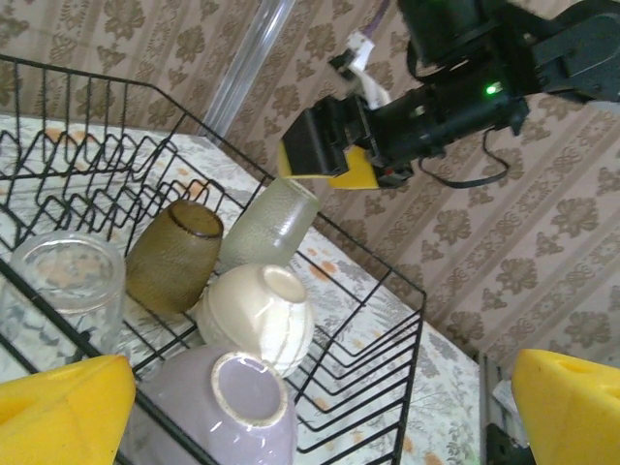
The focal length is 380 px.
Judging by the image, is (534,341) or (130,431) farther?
(534,341)

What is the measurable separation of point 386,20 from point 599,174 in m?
0.450

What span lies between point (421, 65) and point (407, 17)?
3.9 centimetres

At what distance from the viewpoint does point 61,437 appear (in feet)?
0.230

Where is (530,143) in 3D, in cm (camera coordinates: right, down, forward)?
(36.7, -15.1, 63.2)

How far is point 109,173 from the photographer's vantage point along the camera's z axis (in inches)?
19.31

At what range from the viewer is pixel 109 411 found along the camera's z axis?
85 mm

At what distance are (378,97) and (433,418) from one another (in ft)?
1.254

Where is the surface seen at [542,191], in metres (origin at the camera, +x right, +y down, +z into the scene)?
(0.388, -0.071, 0.635)

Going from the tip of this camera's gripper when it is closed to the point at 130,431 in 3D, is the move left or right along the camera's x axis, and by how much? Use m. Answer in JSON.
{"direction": "left", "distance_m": 0.104}

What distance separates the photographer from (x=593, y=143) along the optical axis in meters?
0.598

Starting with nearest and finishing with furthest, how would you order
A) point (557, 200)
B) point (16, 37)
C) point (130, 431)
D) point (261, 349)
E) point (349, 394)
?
1. point (130, 431)
2. point (261, 349)
3. point (349, 394)
4. point (16, 37)
5. point (557, 200)

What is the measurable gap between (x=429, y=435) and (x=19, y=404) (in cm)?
45.2

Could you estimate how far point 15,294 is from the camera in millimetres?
187

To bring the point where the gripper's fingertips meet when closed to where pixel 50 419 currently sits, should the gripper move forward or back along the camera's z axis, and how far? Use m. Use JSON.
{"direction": "back", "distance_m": 0.026}

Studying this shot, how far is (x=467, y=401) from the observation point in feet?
1.767

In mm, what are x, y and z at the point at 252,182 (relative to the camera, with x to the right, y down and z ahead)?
(-122, -101, 756)

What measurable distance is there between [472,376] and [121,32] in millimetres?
768

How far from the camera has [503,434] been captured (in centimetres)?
49.9

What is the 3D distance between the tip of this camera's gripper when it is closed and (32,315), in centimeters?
17.4

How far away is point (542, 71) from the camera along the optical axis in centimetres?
26.7

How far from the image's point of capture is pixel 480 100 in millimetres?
291

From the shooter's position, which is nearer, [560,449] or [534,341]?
[560,449]

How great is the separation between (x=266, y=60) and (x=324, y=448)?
2.403 feet

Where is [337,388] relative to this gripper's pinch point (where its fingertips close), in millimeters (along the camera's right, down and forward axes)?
(24, 134, 313)

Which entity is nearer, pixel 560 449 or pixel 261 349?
pixel 560 449

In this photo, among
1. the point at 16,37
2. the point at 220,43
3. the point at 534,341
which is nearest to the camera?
the point at 16,37
